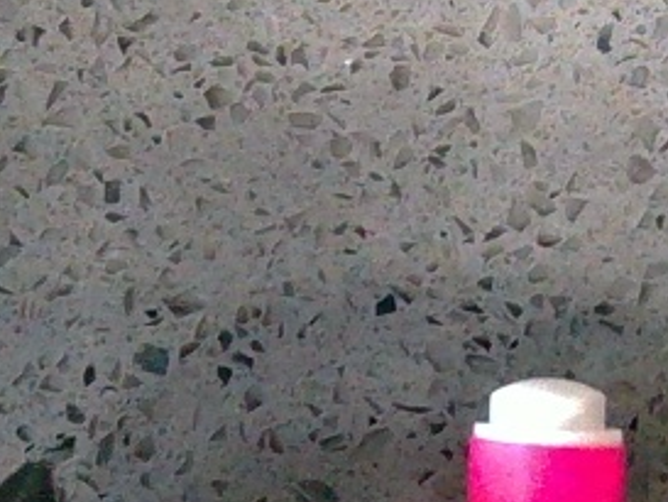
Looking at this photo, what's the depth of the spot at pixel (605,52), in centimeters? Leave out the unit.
10
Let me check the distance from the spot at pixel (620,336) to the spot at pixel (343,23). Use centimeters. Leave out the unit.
4
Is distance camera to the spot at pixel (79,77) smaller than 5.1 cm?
nope
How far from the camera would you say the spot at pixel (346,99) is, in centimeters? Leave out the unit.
11
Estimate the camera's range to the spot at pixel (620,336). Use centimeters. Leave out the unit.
10
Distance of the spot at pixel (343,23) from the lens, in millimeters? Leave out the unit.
108
